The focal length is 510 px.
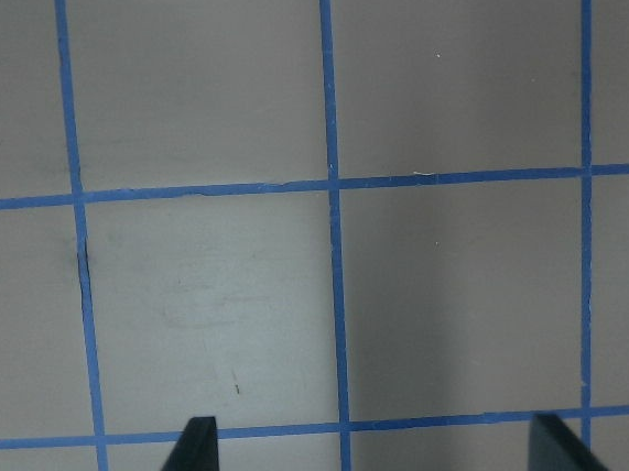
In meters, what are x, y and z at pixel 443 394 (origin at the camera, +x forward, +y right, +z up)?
(0.498, 0.127, -0.157)

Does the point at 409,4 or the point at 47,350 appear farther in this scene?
the point at 47,350

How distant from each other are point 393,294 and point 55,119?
1.174 ft

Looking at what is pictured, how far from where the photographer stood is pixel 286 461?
1.658 feet

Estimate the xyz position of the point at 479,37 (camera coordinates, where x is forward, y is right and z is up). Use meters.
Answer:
(0.470, 0.154, 0.184)

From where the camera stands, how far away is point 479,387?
497mm

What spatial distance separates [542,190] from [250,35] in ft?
1.02

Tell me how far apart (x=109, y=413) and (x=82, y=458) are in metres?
0.06

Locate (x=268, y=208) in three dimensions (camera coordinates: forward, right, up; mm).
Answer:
(486, -44, 26)

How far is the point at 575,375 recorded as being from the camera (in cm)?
49.4

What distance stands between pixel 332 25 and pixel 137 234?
10.54 inches

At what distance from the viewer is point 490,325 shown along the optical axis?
492mm

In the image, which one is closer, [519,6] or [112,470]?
[519,6]

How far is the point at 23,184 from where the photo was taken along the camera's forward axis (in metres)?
0.49

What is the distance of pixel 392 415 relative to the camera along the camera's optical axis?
50.0 centimetres

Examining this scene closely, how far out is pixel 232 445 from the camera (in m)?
0.51

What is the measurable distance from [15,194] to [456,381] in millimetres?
459

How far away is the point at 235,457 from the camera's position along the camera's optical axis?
0.51 metres

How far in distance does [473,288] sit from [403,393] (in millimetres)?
124

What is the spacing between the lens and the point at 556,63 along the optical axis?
0.47 meters
